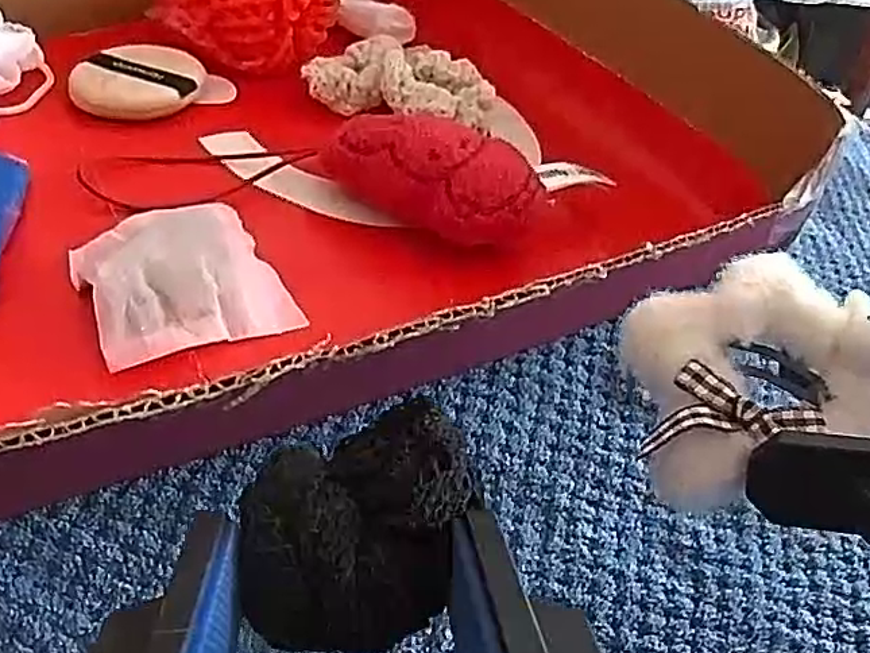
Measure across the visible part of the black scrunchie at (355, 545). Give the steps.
Real size ≈ 3.0 cm
Edges: (322, 452), (398, 642)
Size in the image = √((398 − 322)² + (642 − 452)²) = 205 px
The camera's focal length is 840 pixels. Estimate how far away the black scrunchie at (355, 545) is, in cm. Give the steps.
Depth = focal length × real size / size in the image = 840 × 3.0 / 205 = 12.3 cm
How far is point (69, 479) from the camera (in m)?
0.172
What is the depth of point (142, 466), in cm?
18.3
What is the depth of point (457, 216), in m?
0.248
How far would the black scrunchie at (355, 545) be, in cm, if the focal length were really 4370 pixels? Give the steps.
Depth = focal length × real size / size in the image = 4370 × 3.0 / 205 = 64.0 cm
